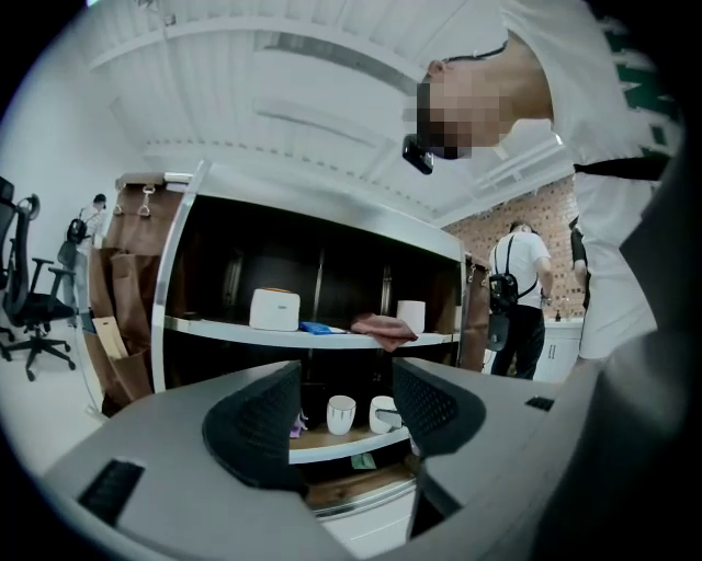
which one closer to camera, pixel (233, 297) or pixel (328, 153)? pixel (233, 297)
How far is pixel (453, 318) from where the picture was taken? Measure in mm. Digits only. 490
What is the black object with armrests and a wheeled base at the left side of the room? It is an office chair.
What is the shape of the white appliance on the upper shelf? It is a box-like shape with rounded corners.
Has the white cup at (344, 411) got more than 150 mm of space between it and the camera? Yes.
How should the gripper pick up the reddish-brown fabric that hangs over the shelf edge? It should pinch a raised fold of the fabric and lift it gently, so that nothing nearby is dragged along.
